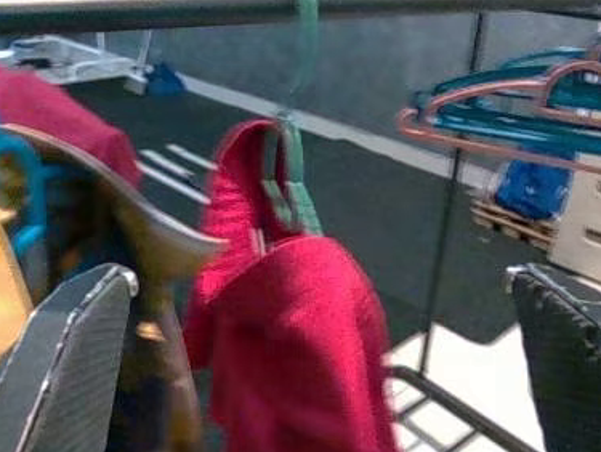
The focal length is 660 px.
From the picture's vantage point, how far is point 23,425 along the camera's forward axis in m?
0.07

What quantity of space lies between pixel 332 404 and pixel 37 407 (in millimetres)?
269

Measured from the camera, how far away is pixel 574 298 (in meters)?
0.10

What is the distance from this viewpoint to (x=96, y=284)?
0.318ft

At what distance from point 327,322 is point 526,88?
0.40 metres

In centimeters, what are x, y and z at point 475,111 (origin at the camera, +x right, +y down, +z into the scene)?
(17.8, -11.7, 67.2)

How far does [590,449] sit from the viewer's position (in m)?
0.09

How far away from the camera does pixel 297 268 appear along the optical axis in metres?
0.34

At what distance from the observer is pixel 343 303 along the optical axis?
343 mm

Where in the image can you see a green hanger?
(294, 156)

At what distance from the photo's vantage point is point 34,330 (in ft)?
0.28

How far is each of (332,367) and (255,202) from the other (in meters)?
0.12

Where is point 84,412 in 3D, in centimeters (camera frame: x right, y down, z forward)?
(-2.9, 2.5, 8.5)

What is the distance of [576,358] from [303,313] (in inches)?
9.66

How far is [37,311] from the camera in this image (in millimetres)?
88
